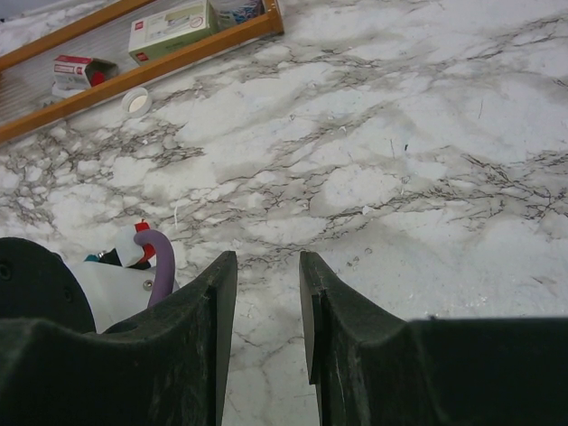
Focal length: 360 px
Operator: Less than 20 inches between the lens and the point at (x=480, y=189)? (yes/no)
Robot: Yes.
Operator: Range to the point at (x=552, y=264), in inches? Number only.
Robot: 9.8
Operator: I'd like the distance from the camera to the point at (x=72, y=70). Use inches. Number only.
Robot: 18.1
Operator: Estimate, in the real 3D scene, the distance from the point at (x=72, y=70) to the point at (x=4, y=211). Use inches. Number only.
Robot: 8.0
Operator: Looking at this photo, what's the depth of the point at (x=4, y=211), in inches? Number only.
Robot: 17.9
